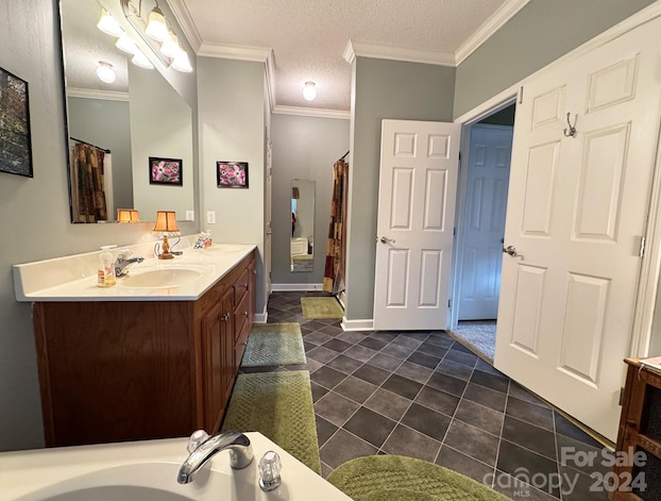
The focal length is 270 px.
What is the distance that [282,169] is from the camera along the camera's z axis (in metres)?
4.17

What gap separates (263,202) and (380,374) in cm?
192

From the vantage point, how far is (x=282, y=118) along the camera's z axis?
4.10 m

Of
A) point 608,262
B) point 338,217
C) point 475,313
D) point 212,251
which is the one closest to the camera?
point 608,262

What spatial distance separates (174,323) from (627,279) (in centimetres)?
205

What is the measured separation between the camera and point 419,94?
8.78 feet

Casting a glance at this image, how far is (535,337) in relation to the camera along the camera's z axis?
71.3 inches

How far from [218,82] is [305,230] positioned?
2.23m

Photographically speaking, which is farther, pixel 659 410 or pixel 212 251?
pixel 212 251

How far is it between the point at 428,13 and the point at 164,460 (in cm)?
302

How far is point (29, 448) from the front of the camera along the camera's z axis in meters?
1.00

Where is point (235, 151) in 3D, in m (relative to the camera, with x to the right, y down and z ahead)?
(-0.94, -0.97, 2.70)

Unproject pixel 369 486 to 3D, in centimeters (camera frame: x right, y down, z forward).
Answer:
(16, 99, 114)

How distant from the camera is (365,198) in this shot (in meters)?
2.73

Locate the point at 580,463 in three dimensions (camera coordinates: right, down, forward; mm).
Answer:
(1190, 1011, 1293)

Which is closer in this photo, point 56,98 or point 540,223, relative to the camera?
point 56,98

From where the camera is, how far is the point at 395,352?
2383mm

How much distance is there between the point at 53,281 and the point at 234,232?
176 centimetres

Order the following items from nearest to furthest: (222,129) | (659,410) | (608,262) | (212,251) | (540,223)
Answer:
(659,410)
(608,262)
(540,223)
(212,251)
(222,129)

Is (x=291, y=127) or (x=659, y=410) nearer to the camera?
(x=659, y=410)

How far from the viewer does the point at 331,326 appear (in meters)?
2.93

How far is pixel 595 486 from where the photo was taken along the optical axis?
1.18 metres

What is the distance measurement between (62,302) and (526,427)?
227 cm
